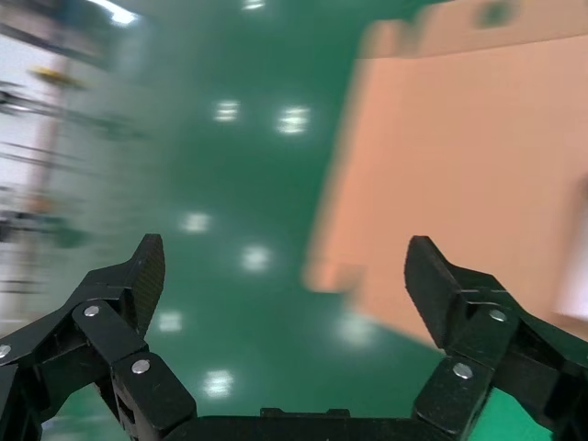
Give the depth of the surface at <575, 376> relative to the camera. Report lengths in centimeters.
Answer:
approx. 9.6 cm
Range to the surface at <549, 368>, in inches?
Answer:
approx. 3.9 in
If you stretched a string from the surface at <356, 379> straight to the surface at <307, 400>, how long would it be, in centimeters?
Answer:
approx. 7.0 cm
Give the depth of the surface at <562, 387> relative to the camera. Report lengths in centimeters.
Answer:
approx. 10.0 cm
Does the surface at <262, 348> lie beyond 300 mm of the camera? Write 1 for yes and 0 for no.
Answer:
1
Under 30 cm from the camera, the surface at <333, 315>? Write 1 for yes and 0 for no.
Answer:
0
